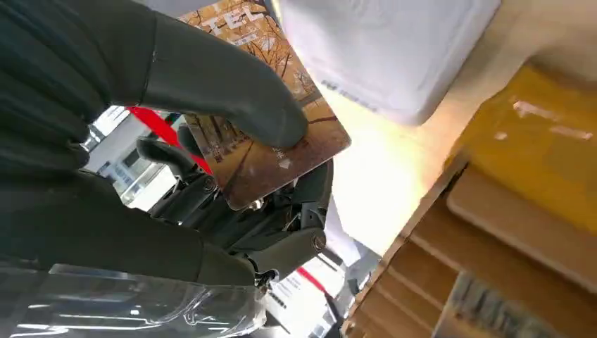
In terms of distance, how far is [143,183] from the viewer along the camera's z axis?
3071 mm

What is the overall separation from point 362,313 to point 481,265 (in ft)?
0.35

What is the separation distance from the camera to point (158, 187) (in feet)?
10.01

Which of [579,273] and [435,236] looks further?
[435,236]

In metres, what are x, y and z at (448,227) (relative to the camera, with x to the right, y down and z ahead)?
(0.074, 0.028, 0.151)

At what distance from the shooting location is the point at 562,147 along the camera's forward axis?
0.13 meters

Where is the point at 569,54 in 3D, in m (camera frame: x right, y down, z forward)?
(0.127, -0.054, 0.141)

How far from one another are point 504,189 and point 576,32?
0.08 meters

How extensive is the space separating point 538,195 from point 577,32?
75 millimetres

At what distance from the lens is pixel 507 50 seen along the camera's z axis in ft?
0.51

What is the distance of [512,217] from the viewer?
123 mm

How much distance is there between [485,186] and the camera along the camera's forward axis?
12.8cm

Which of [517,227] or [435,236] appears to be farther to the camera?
[435,236]

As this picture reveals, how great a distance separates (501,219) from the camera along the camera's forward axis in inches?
4.82

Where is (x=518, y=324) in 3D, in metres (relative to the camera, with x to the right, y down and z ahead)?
(0.093, 0.065, 0.127)

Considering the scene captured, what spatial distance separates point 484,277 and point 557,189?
0.05m

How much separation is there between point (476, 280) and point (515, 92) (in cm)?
8.9

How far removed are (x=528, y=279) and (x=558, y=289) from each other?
0.038ft

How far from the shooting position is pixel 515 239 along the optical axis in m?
0.12

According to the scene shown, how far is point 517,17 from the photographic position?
0.470 feet
